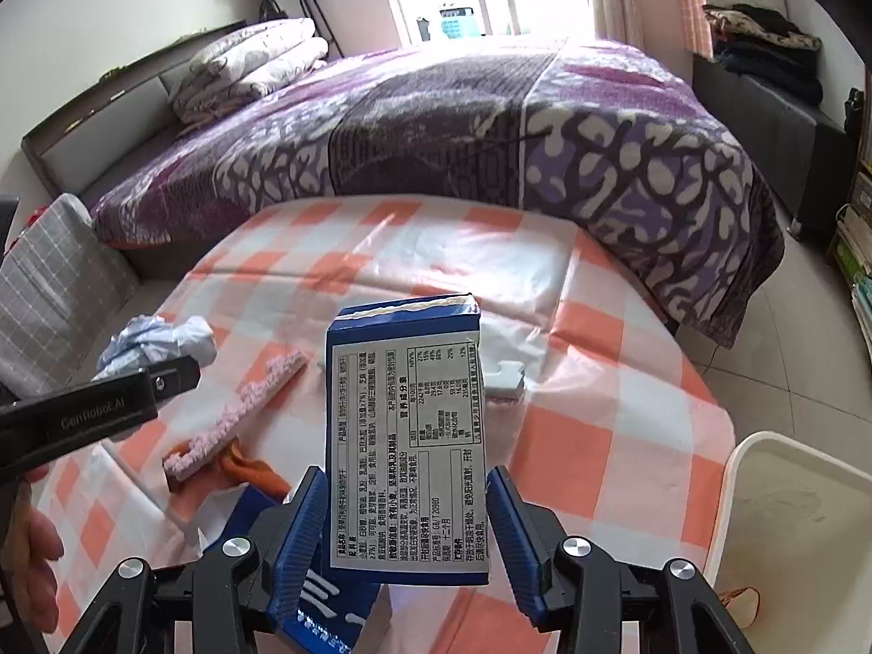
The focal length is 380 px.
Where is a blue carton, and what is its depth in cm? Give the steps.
Location: (405, 448)
Edge pixels: (326, 440), (484, 440)
Span in pixels = 484 - 326 = 158 px
Real span ≈ 5.1 cm
Depth = focal length * real span / span in pixels = 380 * 5.1 / 158 = 12.3 cm
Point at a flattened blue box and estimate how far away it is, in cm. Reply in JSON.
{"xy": [323, 630], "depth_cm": 14.5}
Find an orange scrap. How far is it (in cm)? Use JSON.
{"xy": [248, 466], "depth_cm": 22.9}
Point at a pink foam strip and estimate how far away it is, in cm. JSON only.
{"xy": [240, 412], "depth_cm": 25.1}
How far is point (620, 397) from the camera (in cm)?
21.0
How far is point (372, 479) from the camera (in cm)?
11.2
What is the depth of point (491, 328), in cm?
25.5
